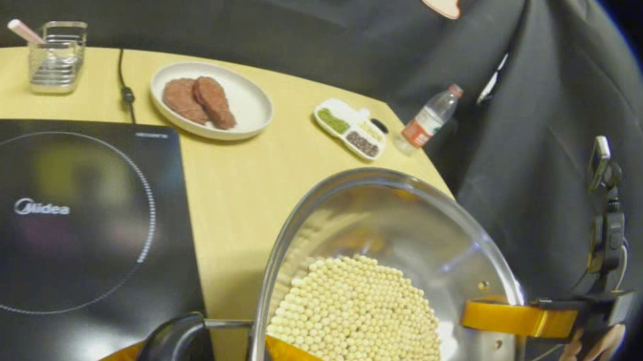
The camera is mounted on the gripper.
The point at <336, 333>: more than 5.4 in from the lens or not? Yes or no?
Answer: yes
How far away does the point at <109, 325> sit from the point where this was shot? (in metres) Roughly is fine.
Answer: 0.16 m
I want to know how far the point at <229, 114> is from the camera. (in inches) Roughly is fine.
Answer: 18 in
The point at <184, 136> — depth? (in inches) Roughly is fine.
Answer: 16 in
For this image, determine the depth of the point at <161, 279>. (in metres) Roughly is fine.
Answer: 0.21 m
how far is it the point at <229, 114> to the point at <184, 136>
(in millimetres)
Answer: 91 mm
